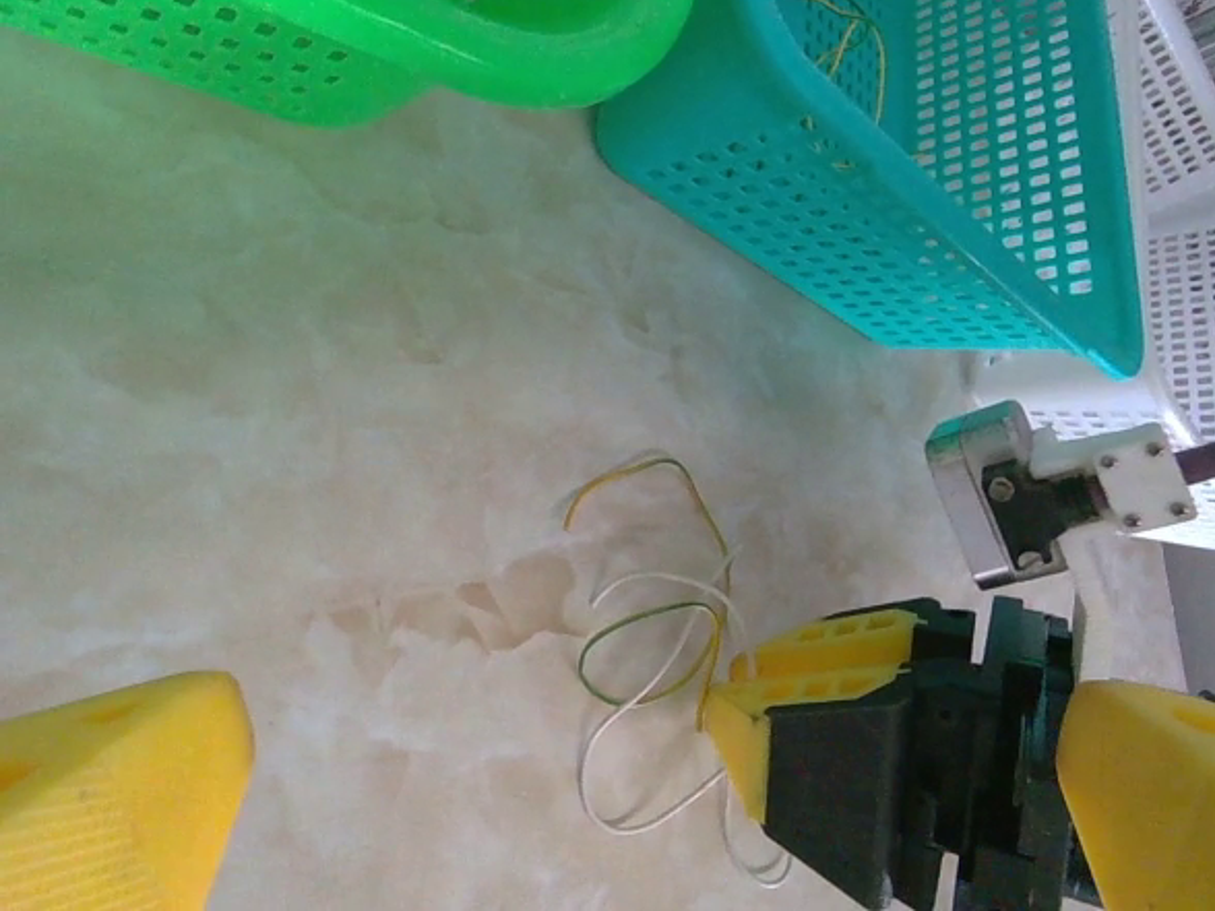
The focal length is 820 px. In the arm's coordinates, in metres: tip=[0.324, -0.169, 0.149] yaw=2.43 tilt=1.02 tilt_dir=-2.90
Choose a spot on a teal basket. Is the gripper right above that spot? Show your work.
Teal basket: at (943, 114)
Spot straight below the gripper: (252, 697)
Error right in the picture ≈ 0.296 m
Error up in the picture ≈ 0.299 m
Picture right, in the arm's axes = (cos(yaw), sin(yaw)) = (cos(2.43), sin(2.43)) = (-0.757, 0.653)
Picture up, in the arm's axes = (-sin(yaw), cos(yaw)) = (-0.653, -0.757)
Move = error right × picture right + error up × picture up = 0.296 × (-0.757, 0.653) + 0.299 × (-0.653, -0.757) = (-0.419, -0.033) m
Target = tip + move = (0.324, -0.169) + (-0.419, -0.033) = (-0.095, -0.202) m
Length of the move = √((-0.419)² + (-0.033)²) = 0.420 m
Lined up (within 0.02 m)? 0.420 ≥ 0.02, so no
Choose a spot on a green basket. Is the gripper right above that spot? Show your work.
Green basket: at (319, 21)
Spot straight below the gripper: (252, 697)
Error right in the picture ≈ -0.037 m (measured in the arm's xy plane; from this camera angle, the point appears right of the landing spot)
Error up in the picture ≈ 0.107 m
Picture right, in the arm's axes = (cos(yaw), sin(yaw)) = (cos(2.43), sin(2.43)) = (-0.757, 0.653)
Picture up, in the arm's axes = (-sin(yaw), cos(yaw)) = (-0.653, -0.757)
Move = error right × picture right + error up × picture up = -0.037 × (-0.757, 0.653) + 0.107 × (-0.653, -0.757) = (-0.042, -0.105) m
Target = tip + move = (0.324, -0.169) + (-0.042, -0.105) = (0.282, -0.274) m
Length of the move = √((-0.042)² + (-0.105)²) = 0.113 m
Lined up (within 0.02 m)? 0.113 ≥ 0.02, so no
